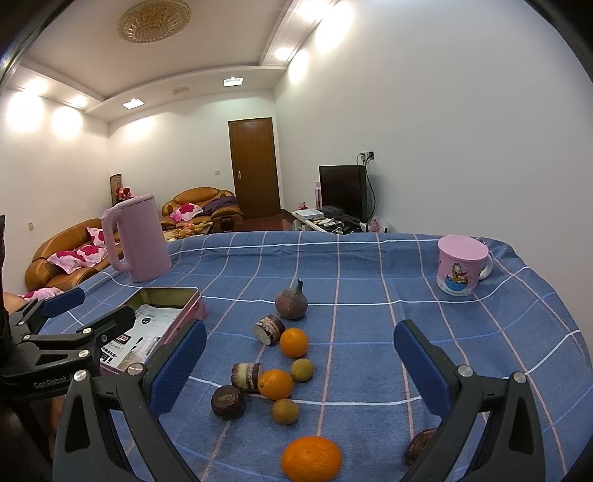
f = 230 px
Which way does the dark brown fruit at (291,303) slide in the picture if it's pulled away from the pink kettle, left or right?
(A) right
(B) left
(A) right
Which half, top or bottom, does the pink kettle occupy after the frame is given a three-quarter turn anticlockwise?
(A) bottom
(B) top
(B) top
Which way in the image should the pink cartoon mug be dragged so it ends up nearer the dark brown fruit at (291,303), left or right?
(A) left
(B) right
(A) left
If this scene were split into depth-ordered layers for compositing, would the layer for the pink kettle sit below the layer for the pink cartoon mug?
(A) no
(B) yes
(B) yes
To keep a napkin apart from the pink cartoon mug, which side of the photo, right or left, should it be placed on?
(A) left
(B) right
(A) left
